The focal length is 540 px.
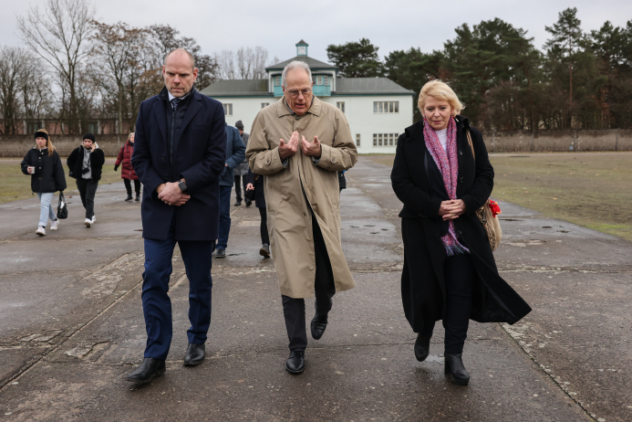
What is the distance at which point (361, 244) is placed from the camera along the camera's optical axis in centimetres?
794

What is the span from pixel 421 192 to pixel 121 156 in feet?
43.2

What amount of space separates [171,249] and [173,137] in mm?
747

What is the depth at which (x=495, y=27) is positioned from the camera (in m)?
67.0

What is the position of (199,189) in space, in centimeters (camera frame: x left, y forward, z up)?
(78, 360, 14)

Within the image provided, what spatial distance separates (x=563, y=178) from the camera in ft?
66.4

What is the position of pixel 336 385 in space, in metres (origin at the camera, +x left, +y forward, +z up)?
(-0.12, 3.27, -1.06)

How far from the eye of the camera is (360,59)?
3011 inches

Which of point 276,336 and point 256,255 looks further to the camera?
point 256,255

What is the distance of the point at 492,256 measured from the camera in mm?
3377

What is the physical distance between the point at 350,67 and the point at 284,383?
250 feet

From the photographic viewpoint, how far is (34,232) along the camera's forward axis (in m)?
9.40

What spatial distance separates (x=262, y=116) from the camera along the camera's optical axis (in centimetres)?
378

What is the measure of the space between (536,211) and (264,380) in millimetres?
9475

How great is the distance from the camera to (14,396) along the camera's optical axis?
3119 mm

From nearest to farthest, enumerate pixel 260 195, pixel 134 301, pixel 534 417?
pixel 534 417 → pixel 134 301 → pixel 260 195

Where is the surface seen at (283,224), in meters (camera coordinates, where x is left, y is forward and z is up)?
(0.22, 3.60, -0.09)

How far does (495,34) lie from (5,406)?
7181cm

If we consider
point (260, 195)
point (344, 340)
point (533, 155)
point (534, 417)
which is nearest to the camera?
point (534, 417)

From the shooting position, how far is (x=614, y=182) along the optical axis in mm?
18063

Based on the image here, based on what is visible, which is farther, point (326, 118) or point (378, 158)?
point (378, 158)

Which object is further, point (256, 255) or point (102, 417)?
point (256, 255)

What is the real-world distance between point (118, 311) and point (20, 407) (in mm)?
1800
